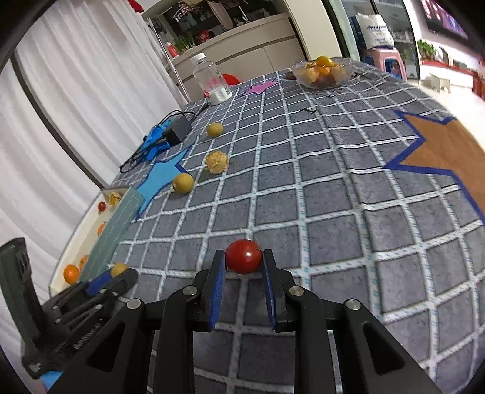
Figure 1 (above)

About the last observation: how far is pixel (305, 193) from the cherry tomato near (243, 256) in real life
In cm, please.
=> 7.8
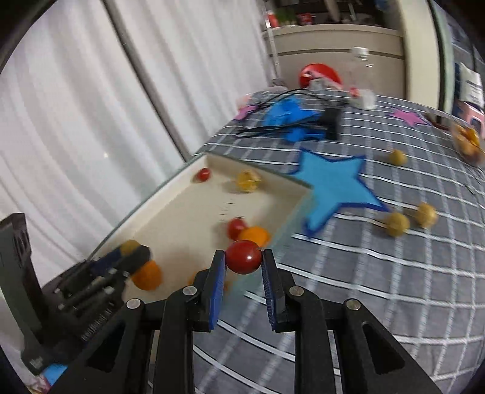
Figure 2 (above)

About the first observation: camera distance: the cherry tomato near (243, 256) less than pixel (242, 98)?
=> Yes.
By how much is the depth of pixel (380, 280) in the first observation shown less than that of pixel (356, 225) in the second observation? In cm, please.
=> 9.3
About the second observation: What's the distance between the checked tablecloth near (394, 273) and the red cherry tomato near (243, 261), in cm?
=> 15.0
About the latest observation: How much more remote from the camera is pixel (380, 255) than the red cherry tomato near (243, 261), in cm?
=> 3.7
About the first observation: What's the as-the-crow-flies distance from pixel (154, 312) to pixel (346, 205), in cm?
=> 13.9
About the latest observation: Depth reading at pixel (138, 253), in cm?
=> 15.3
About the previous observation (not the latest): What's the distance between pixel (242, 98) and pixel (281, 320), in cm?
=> 46.0
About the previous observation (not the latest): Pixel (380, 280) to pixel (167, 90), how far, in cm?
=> 173.4
